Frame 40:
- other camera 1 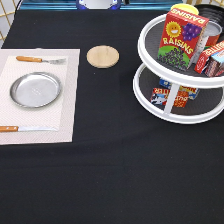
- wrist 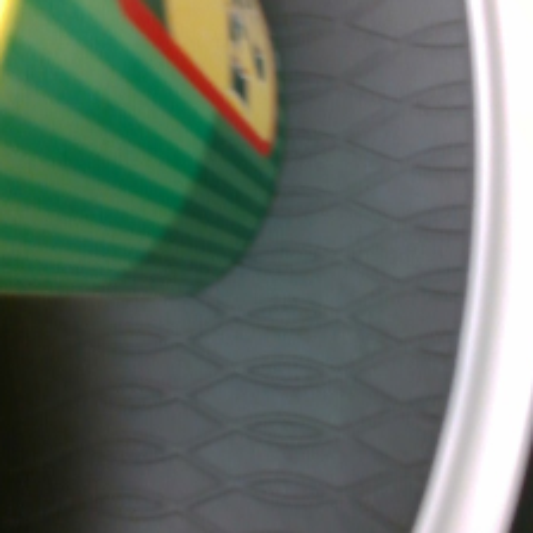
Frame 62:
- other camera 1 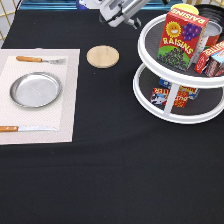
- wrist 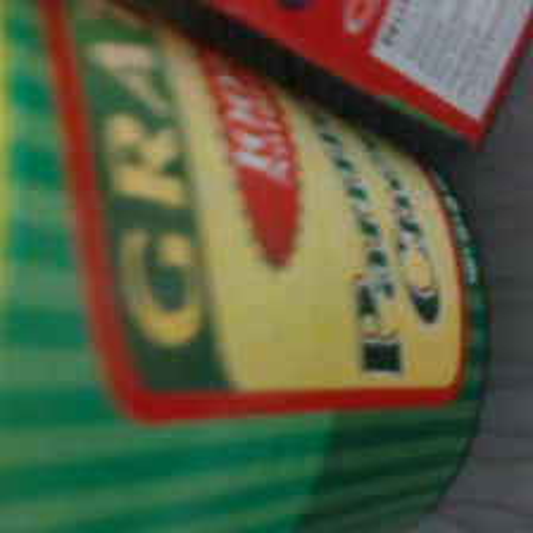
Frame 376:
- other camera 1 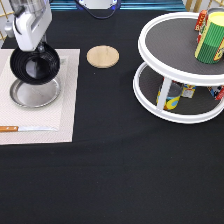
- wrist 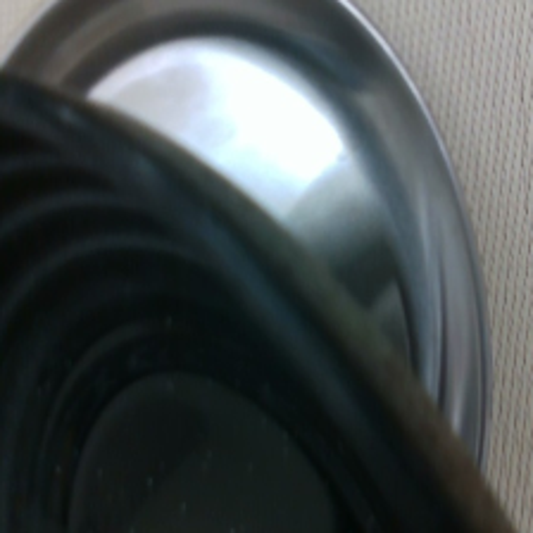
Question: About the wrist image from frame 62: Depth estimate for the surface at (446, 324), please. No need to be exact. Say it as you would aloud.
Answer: Twelve centimetres.

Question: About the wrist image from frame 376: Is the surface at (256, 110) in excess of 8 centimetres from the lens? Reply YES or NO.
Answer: YES.

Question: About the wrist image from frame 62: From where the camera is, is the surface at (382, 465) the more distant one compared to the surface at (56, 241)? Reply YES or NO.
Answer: YES.

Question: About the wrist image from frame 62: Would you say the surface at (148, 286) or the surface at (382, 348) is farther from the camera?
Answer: The surface at (382, 348).

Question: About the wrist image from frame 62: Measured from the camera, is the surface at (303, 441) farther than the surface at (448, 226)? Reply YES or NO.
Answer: NO.

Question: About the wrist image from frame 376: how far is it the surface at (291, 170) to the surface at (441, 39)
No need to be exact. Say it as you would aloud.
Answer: Five centimetres.

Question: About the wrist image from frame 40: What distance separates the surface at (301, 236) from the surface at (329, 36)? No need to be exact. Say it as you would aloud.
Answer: Four centimetres.

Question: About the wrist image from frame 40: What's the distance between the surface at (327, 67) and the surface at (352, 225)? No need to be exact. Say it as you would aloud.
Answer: Three centimetres.

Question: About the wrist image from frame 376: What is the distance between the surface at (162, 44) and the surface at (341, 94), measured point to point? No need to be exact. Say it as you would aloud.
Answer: Six centimetres.

